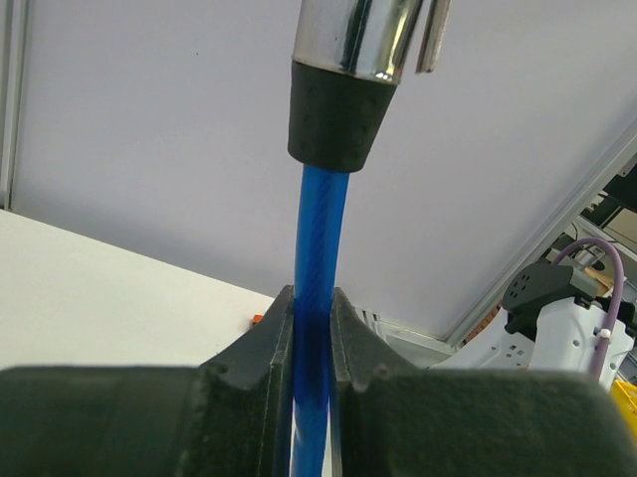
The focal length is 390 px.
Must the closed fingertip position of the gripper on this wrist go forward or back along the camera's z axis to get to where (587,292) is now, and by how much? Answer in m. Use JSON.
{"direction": "forward", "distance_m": 0.195}

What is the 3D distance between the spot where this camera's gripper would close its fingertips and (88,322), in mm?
559

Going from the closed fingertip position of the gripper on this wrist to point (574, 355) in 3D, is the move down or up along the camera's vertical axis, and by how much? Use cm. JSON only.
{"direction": "down", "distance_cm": 7.6}

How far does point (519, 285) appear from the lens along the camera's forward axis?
433 millimetres

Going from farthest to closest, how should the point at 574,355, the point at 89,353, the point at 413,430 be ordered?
the point at 89,353
the point at 574,355
the point at 413,430

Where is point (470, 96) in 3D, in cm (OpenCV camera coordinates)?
(26.3, -25.9, 67.6)

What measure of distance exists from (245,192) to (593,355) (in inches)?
24.20

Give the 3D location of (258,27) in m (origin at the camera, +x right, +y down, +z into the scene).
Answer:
(-0.100, -0.344, 0.610)

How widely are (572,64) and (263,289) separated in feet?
2.44

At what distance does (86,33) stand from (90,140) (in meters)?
0.18

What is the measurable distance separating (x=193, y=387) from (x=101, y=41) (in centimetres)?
74.2

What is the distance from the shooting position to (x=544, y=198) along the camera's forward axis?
2.637 feet

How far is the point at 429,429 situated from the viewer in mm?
31

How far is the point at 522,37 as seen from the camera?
628 millimetres

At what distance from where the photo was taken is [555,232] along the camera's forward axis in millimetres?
822

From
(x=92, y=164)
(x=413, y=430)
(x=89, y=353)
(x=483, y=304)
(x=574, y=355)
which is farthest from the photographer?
(x=483, y=304)

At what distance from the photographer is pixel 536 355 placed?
0.35 m

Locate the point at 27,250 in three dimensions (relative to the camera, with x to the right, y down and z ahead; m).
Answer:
(-0.483, 0.012, 0.629)

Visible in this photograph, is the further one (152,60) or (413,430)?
(152,60)

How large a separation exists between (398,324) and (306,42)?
0.95m

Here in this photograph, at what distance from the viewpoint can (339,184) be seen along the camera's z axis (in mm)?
101

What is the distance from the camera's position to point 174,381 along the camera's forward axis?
34 millimetres

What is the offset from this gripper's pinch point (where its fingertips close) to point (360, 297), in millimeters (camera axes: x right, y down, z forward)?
(99, 111, 779)

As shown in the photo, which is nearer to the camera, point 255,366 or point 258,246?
point 255,366

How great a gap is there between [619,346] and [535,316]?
83 millimetres

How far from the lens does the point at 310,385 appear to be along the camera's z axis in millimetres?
119

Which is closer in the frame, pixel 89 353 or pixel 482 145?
pixel 89 353
